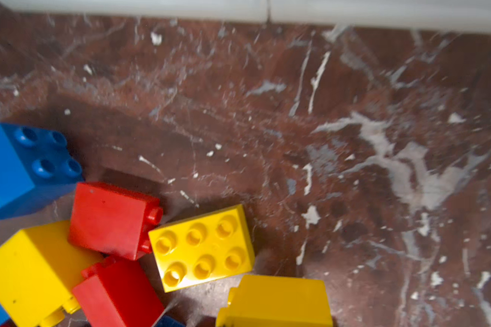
To reach the square yellow brick at (29, 273), which way would the small yellow brick at (202, 246) need to slide across the image, right or left?
1: right
2: left
2: left
Does the small yellow brick at (202, 246) measure wider than 6 centimetres?
1: Yes
2: No
2: No
